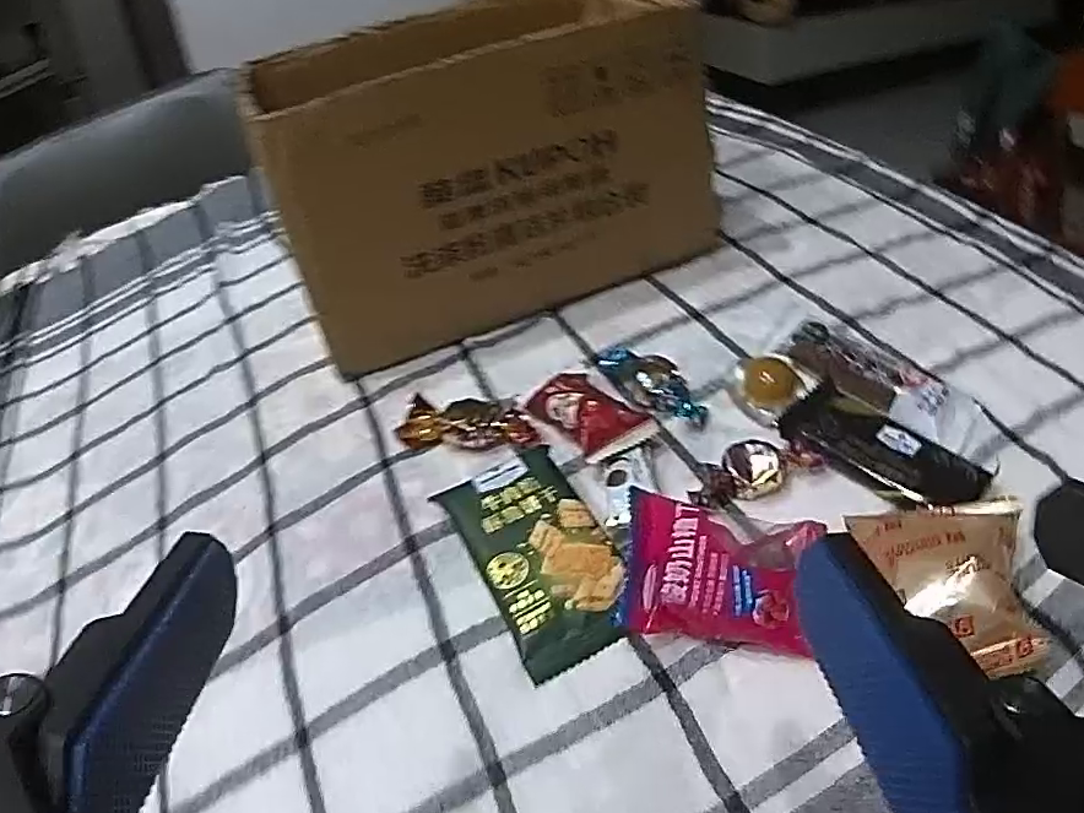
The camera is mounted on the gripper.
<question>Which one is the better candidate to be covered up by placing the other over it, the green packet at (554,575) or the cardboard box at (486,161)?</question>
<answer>The green packet</answer>
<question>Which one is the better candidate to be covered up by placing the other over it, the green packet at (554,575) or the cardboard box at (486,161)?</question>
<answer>The green packet</answer>
